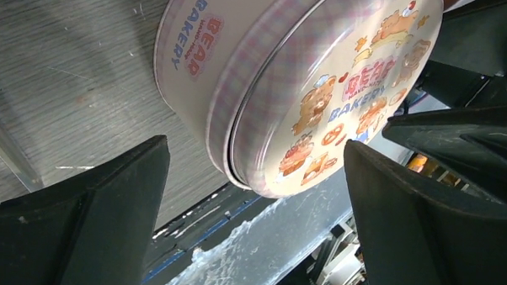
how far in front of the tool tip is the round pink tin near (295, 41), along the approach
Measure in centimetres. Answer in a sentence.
Only counting the approach direction, the round pink tin near (295, 41) is forward of the fingertip plane by 1.1 centimetres.

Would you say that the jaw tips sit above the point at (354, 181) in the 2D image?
Yes.

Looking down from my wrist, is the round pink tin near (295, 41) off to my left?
No

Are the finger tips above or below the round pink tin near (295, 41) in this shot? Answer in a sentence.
The finger tips appear below the round pink tin near (295, 41) in the shot.

